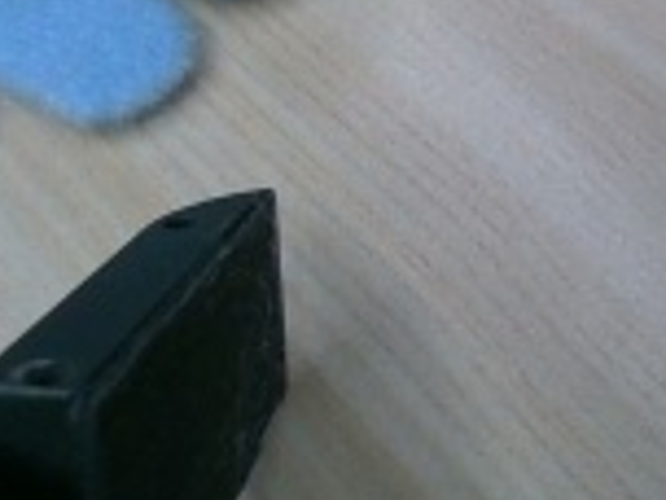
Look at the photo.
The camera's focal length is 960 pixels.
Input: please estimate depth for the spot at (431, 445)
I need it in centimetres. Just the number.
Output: 10.2
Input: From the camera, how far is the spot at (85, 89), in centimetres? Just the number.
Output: 12.7
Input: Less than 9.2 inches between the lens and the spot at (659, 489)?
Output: Yep
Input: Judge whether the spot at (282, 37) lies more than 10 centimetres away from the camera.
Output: Yep
